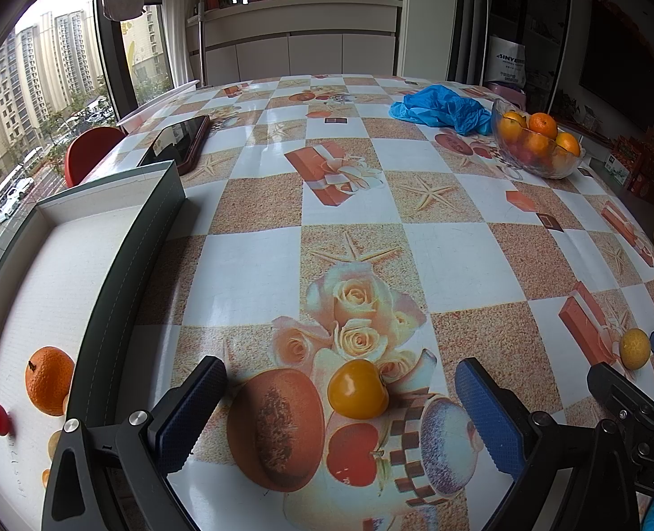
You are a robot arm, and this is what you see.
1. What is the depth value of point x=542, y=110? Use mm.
roughly 1444 mm
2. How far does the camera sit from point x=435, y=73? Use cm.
roughly 115.0 cm
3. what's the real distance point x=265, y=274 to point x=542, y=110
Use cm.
roughly 250.9 cm
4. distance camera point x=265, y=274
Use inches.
roughly 5.8 in
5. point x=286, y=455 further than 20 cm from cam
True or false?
false
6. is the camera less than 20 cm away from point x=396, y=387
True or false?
true
